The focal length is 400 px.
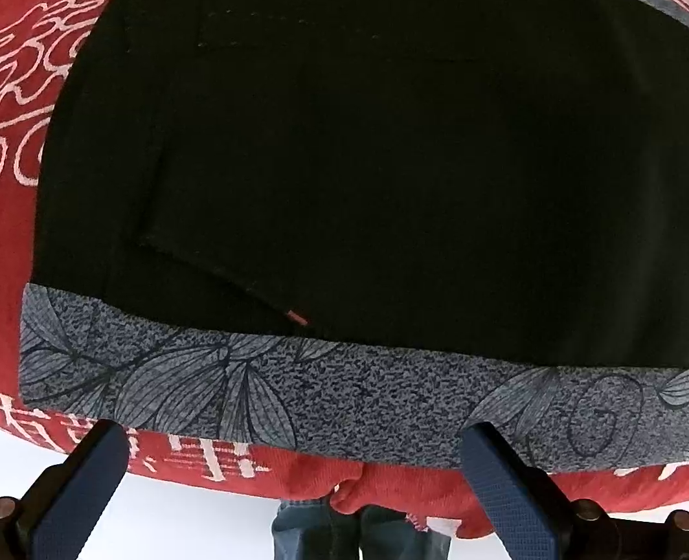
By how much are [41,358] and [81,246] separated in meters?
0.067

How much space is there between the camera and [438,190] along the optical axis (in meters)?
0.183

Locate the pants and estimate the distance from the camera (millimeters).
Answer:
(406, 138), 184 millimeters

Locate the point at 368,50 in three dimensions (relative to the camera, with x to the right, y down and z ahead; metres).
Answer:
(0.016, -0.122, 0.187)

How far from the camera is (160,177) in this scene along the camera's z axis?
178 mm

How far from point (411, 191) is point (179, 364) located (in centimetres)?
13.5

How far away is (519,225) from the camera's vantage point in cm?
18.3

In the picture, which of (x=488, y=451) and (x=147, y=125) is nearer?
(x=488, y=451)

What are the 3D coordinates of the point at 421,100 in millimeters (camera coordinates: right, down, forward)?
(41, -91, 186)

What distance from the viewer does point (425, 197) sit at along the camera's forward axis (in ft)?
0.599

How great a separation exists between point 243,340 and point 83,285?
0.091 m

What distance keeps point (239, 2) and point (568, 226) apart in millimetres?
218

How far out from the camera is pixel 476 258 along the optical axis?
0.594ft

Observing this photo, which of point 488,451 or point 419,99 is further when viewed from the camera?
point 419,99

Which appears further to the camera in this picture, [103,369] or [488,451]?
[103,369]

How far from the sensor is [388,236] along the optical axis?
181 millimetres

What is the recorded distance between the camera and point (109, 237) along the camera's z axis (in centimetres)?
17.6

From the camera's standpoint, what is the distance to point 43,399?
167 millimetres
